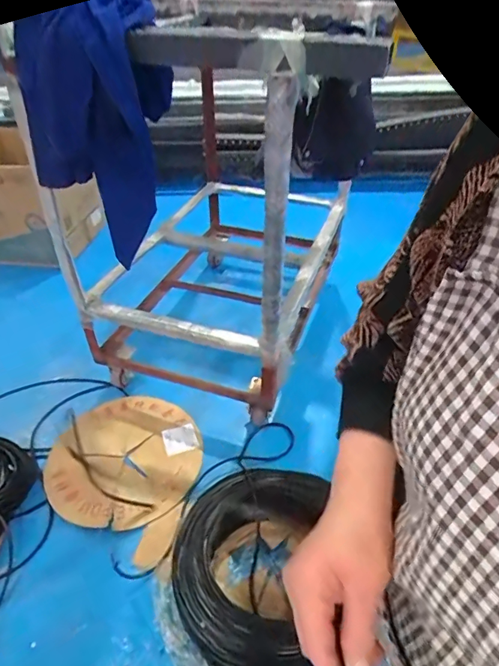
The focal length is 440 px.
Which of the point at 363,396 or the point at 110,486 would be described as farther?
the point at 110,486

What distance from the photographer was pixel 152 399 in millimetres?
1506

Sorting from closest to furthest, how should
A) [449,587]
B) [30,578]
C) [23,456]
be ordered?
[449,587] → [30,578] → [23,456]

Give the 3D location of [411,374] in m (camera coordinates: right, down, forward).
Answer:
(0.099, 0.025, 0.271)

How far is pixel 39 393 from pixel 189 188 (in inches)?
63.25

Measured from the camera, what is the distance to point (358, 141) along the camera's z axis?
1139 mm

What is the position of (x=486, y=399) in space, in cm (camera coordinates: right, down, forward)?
(11.1, 3.1, 20.7)

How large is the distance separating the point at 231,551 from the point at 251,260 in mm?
1377

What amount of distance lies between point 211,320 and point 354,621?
1.748 m

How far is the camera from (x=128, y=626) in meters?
1.005

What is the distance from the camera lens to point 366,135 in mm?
1147

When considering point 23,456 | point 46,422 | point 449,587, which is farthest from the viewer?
point 46,422

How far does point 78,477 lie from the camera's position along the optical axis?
1245mm

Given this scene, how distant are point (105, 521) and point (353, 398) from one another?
101.2cm

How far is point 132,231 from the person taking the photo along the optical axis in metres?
1.135

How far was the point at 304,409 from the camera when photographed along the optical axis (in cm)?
148.7

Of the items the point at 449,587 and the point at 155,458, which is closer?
the point at 449,587

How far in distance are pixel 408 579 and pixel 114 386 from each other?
4.740 ft

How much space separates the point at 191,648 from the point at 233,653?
13.1 centimetres

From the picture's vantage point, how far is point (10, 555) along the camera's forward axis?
1.115 meters

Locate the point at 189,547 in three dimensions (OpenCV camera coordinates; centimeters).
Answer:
(-14.1, 50.8, 105.0)

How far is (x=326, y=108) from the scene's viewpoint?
3.340 feet

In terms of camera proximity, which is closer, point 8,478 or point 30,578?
point 30,578
